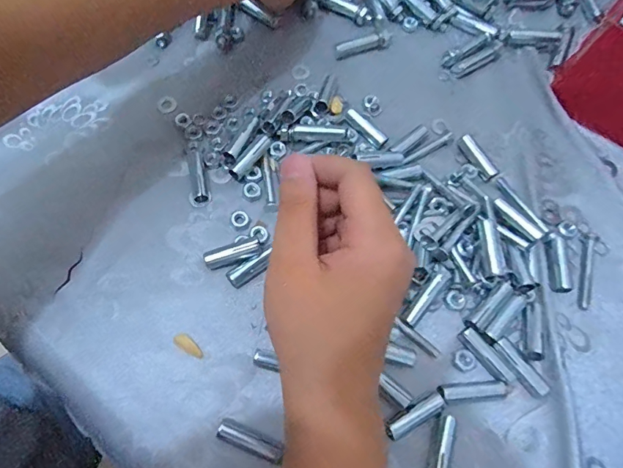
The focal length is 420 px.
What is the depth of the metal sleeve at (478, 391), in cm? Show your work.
Edges: (439, 394), (510, 387)
Physical span ≈ 4.4 cm
Apparent span = √((510 - 439)² + (394 - 387)²) = 71 px
Distance from the camera = focal length · physical span / apparent span = 420 · 4.4 / 71 = 26.0 cm
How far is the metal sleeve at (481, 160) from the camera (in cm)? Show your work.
Edges: (461, 137), (493, 178)
Physical span ≈ 4.1 cm
Apparent span = √((493 - 461)² + (178 - 137)²) = 52 px
Distance from the camera = focal length · physical span / apparent span = 420 · 4.1 / 52 = 33.1 cm
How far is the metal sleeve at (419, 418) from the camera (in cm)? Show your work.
Edges: (387, 435), (443, 398)
Physical span ≈ 4.1 cm
Apparent span = √((443 - 387)² + (435 - 398)²) = 67 px
Distance from the camera = focal length · physical span / apparent span = 420 · 4.1 / 67 = 25.7 cm
